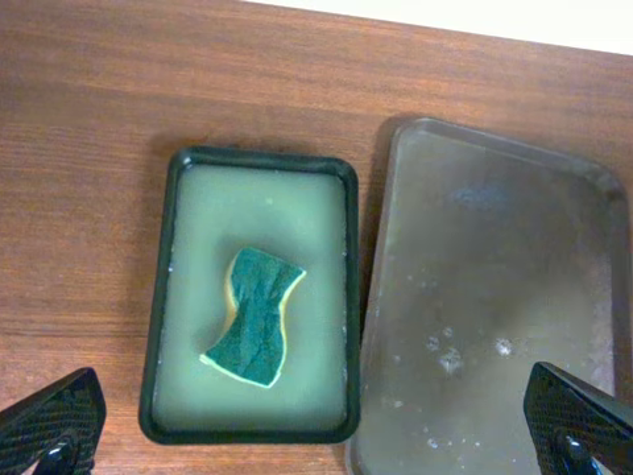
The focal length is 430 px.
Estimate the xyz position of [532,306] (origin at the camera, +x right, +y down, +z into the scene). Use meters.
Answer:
(0.240, 0.077, 0.473)

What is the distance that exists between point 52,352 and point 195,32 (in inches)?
15.15

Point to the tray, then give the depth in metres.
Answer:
(501,264), 0.482 metres

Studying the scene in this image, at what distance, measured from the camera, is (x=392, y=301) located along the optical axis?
449 mm

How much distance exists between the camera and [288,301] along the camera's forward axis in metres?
0.42

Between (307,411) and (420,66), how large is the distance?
43.5 centimetres

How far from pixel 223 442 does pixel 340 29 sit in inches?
19.32

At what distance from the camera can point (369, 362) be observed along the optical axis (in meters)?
0.43

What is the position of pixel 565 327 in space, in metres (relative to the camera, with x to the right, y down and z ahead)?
(0.276, 0.100, 0.471)

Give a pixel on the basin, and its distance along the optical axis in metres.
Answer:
[165, 264], 0.401 metres

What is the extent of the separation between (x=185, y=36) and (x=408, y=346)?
1.432ft

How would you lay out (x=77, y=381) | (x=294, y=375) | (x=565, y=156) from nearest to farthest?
(x=77, y=381), (x=294, y=375), (x=565, y=156)

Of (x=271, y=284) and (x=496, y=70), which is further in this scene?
(x=496, y=70)

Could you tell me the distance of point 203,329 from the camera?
400 millimetres

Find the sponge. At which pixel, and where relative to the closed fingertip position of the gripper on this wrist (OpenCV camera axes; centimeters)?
[253,317], offset (-5.7, 3.9, 29.9)

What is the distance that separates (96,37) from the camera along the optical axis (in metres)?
0.49

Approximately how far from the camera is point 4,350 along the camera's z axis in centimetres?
37.7

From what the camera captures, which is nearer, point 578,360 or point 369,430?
point 369,430

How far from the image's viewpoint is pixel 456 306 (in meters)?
0.46

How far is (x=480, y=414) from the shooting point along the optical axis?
42.8 centimetres
